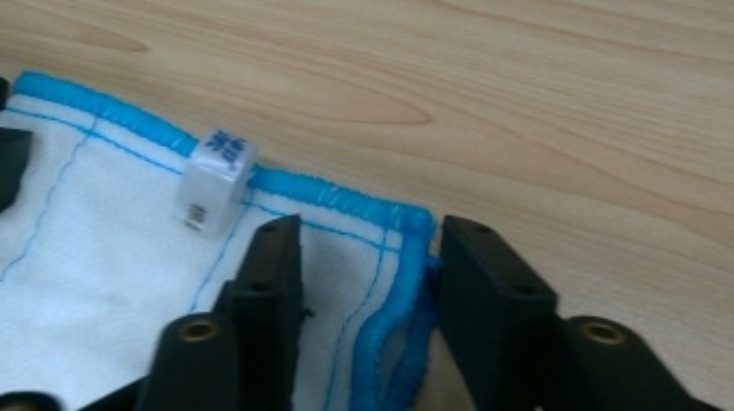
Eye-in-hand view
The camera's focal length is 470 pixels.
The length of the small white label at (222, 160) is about 0.02 m.
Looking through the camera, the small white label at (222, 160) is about 0.09 m away.
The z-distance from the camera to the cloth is 0.09 m.
